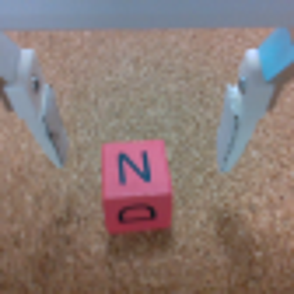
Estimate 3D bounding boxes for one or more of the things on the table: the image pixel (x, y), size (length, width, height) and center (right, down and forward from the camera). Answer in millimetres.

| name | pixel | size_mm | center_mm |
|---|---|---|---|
| red letter cube | [134, 173] | [38, 35, 35] | [-6, 23, 201] |

